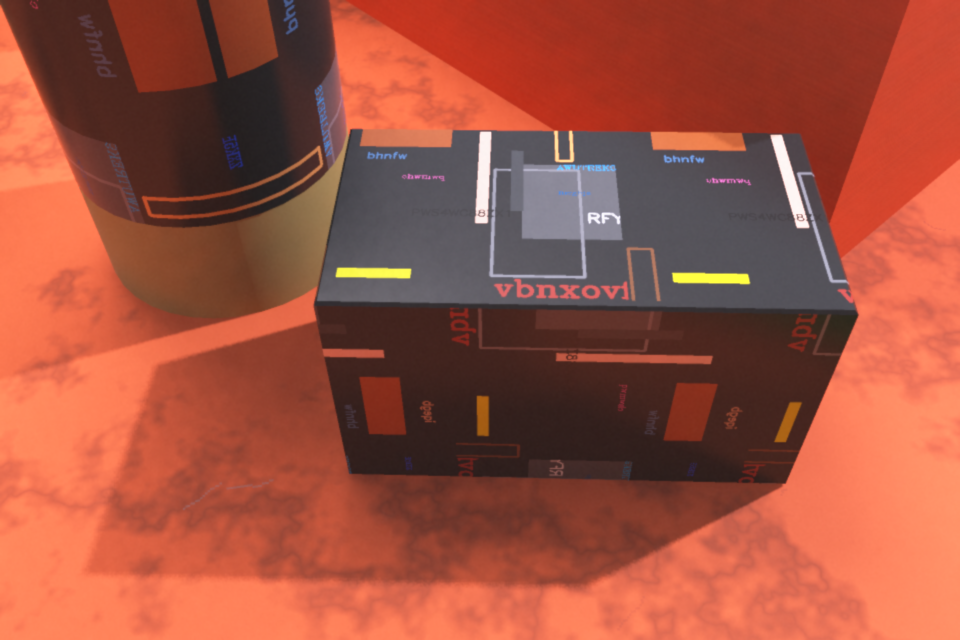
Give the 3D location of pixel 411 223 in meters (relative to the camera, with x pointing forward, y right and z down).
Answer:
(0.228, -0.017, -0.024)

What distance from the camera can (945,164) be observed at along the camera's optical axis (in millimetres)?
345

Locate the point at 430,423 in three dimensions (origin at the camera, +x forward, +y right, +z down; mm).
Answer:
(243, -13, 27)

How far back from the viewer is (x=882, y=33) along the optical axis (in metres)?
0.244

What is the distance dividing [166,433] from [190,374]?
2.2 centimetres

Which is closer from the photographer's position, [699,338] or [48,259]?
[699,338]

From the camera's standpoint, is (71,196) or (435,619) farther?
(71,196)

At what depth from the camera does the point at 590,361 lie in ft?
0.729

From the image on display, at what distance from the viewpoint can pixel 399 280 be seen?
21.5cm

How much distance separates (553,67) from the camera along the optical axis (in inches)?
13.79

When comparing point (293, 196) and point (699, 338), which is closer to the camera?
point (699, 338)

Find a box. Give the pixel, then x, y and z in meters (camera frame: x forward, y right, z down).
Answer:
(579, 304), at (0.209, 0.022, -0.003)

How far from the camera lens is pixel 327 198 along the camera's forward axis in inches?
11.69

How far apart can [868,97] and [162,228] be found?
0.205m

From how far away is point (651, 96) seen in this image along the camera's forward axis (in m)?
0.319

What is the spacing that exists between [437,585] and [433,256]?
86 mm

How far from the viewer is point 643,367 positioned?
223 millimetres

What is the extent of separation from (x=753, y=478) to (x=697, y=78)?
0.423 feet
